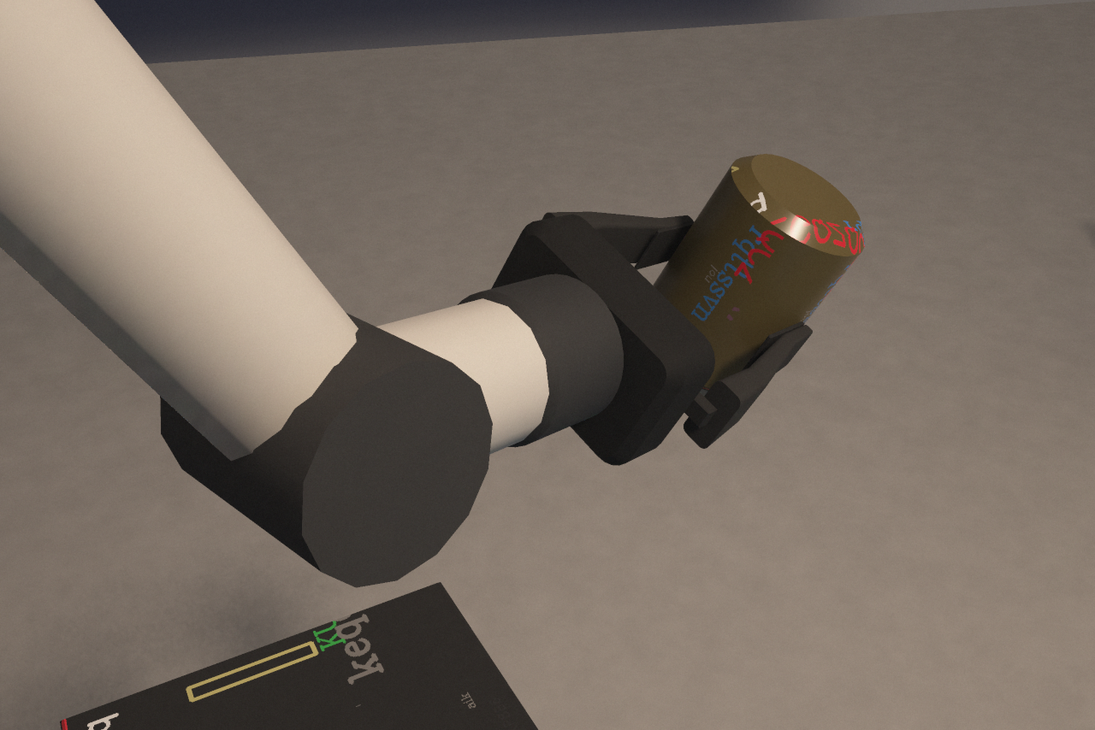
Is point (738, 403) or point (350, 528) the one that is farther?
point (738, 403)

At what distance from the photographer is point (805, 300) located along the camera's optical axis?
1.449 feet

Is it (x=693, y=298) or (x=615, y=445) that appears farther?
(x=693, y=298)

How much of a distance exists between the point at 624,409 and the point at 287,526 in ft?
0.474

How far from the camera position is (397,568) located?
291 mm

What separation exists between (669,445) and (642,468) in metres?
0.078

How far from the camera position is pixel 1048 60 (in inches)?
144.72

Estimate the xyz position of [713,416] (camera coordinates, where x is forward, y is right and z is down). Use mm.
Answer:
(393, 61, 19)

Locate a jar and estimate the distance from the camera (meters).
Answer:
(760, 256), 0.428 meters

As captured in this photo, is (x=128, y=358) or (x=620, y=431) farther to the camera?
(x=620, y=431)

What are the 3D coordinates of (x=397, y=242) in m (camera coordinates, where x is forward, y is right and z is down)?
(2.490, -0.353, -0.289)

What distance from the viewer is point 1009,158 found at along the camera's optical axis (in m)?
2.817

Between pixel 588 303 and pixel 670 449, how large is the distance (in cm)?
135.4

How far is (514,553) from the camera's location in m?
1.484

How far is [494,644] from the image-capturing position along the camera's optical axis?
1.330 meters

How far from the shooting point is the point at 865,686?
49.01 inches

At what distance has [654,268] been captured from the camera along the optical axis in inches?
90.49

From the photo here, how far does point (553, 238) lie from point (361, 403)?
140mm
